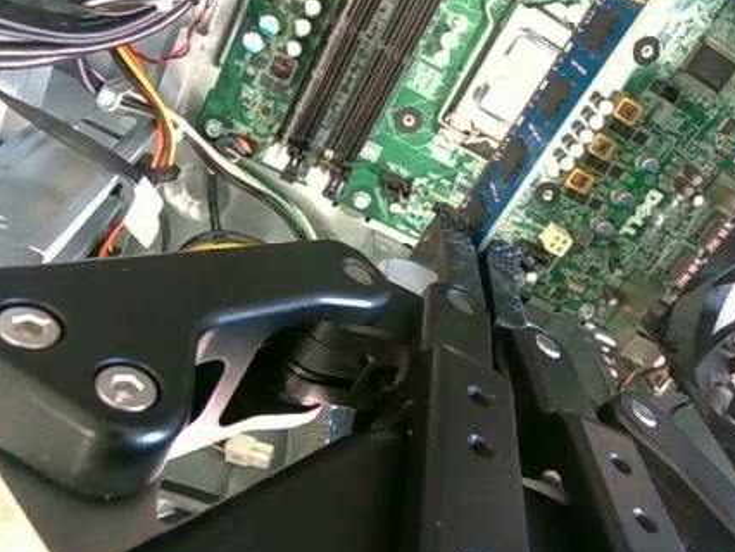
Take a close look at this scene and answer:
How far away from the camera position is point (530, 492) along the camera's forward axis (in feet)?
0.290

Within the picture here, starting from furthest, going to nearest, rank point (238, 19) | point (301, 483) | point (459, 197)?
1. point (459, 197)
2. point (238, 19)
3. point (301, 483)

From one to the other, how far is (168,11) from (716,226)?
26.1 centimetres

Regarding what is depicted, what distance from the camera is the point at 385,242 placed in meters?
0.334

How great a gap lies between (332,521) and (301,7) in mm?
248

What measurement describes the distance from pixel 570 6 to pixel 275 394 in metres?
0.232

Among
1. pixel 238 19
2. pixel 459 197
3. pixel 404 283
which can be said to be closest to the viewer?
pixel 404 283

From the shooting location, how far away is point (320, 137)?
0.305 metres

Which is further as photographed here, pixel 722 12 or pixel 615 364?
pixel 615 364

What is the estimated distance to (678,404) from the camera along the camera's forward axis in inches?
11.81

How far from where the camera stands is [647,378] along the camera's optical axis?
0.320m

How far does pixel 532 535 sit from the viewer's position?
81 mm

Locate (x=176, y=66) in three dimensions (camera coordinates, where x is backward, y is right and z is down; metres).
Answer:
(-0.299, -0.080, -0.089)

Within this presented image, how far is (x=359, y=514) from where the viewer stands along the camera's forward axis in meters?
0.075

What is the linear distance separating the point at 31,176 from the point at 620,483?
0.198 m

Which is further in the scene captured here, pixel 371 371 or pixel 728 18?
pixel 728 18

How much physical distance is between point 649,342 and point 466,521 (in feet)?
0.938

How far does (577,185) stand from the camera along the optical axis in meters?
0.312

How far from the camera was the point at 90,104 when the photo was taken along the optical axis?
0.274 meters

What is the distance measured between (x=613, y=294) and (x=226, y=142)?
203mm

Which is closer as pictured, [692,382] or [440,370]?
[440,370]

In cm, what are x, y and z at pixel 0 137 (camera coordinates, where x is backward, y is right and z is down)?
(-31.7, -16.3, -6.2)

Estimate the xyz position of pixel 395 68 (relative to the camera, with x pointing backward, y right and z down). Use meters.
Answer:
(-0.288, 0.012, -0.086)
